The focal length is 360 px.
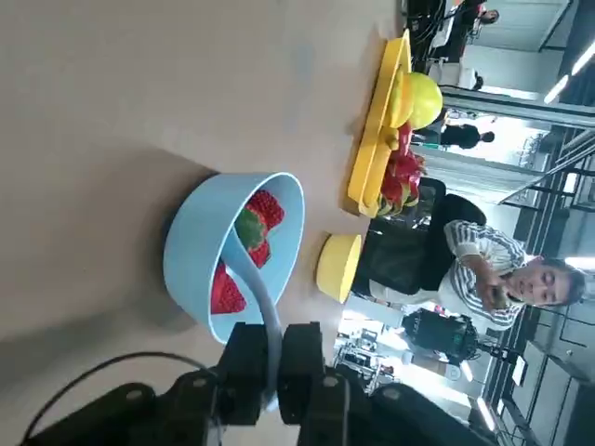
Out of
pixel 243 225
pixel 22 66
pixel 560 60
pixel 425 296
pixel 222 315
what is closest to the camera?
pixel 22 66

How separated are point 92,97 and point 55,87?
0.053 ft

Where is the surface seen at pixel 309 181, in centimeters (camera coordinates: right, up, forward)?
(1.1, 5.5, 44.0)

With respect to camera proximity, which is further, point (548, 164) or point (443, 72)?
point (548, 164)

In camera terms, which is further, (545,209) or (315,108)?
(545,209)

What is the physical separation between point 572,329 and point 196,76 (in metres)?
7.224

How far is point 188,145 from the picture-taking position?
216 millimetres

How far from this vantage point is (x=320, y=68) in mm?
377

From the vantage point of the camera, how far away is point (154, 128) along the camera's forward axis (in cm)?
18.8

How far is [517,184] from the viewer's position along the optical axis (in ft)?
20.338

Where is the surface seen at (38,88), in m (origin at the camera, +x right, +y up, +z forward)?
(-0.096, 0.051, 0.131)

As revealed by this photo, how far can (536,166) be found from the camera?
6175mm

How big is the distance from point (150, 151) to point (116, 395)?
5.13 inches

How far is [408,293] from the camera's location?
62.32 inches

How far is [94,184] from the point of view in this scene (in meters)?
0.163

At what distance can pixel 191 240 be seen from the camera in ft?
0.655

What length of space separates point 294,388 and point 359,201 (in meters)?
0.530

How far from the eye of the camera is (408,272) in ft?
5.199

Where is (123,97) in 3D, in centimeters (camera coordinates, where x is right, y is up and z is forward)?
(-8.2, 6.0, 16.5)

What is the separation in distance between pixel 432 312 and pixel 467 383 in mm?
4955

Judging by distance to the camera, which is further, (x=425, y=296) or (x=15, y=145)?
(x=425, y=296)

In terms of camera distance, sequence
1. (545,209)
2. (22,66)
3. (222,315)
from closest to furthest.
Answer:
(22,66)
(222,315)
(545,209)

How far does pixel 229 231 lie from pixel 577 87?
22.201 ft
